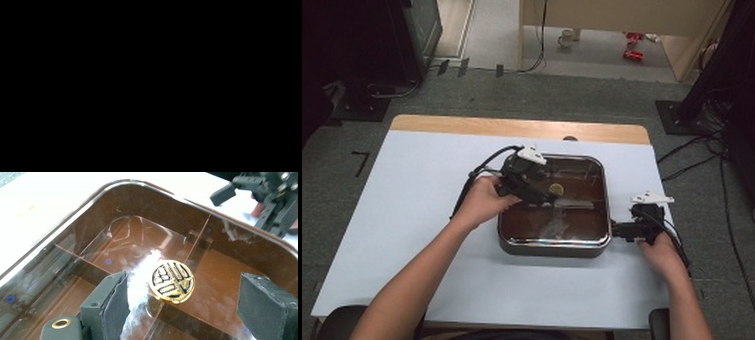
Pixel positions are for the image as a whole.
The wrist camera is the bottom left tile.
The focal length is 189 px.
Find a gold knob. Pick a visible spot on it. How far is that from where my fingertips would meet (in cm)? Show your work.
Where the fingertips would meet: at (182, 287), depth ≈ 11.4 cm
Gold knob: at (172, 280), depth ≈ 13.1 cm
Ahead = object depth − fingertip depth = 13.1 − 11.4 = 1.7 cm
Right of the fingertips ≈ -0.6 cm
Down from the fingertips ≈ -0.4 cm
Straight-line distance = √(ahead² + right² + down²) = √(1.7² + (-0.6)² + (-0.4)²) = 1.8 cm
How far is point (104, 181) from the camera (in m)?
0.334
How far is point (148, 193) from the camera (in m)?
0.233
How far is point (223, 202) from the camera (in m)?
0.324
